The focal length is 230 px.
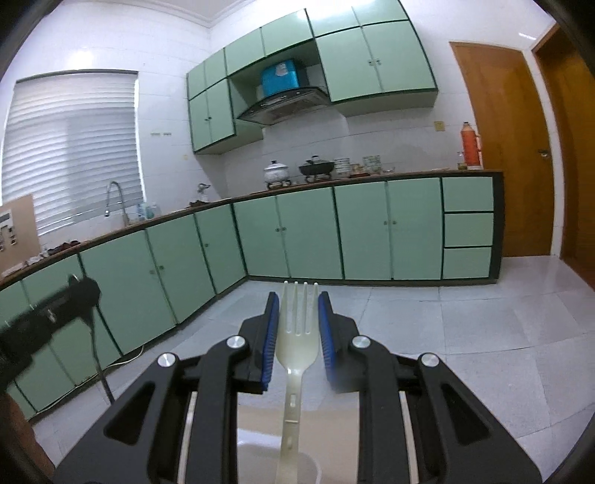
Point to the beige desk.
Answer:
(257,417)

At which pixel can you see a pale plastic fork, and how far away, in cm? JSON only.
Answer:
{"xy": [299, 335], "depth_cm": 11.0}

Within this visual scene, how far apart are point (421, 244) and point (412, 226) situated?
131 millimetres

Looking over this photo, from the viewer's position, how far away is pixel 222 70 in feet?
5.369

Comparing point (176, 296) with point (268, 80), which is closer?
point (176, 296)

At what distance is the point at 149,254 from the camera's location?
120.3 centimetres

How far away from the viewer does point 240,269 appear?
2016 millimetres

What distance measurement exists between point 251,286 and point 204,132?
1.572 meters

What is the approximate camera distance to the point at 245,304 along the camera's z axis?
1.653 m

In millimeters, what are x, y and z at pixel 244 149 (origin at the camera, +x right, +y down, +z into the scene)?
(-595, -1033, 2306)

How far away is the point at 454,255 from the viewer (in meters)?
1.241

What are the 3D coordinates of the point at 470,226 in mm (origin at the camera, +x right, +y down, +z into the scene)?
(1071, -108, 1137)

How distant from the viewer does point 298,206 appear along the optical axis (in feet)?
5.416

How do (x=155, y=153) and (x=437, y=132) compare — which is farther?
(x=155, y=153)

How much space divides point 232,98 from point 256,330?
222.6 centimetres

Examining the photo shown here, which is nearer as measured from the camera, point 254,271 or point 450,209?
point 450,209

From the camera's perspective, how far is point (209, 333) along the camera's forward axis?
131.0 cm

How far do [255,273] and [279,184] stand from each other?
82.0cm

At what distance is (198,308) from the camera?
1.535 m
